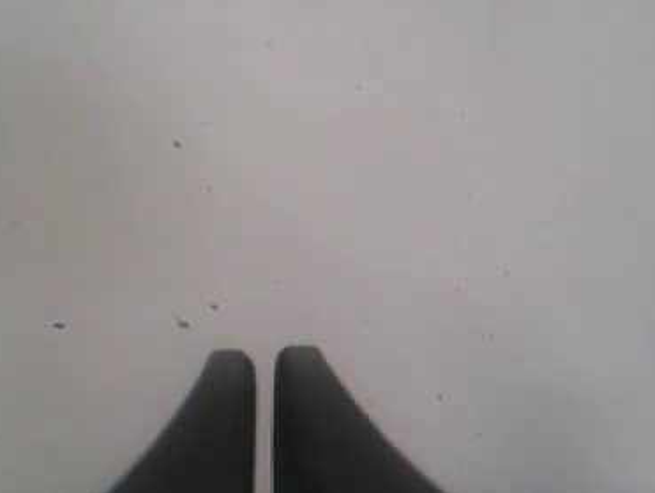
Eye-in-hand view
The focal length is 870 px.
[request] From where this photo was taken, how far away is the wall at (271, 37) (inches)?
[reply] About 21 inches.
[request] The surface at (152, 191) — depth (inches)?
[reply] About 21 inches.
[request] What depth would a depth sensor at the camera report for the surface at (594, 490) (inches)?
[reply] About 24 inches.
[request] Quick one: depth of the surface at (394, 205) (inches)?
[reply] About 22 inches.
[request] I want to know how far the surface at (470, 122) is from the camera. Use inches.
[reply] About 22 inches.
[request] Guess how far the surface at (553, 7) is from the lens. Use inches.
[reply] About 23 inches.
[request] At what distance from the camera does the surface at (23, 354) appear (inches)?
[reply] About 21 inches.
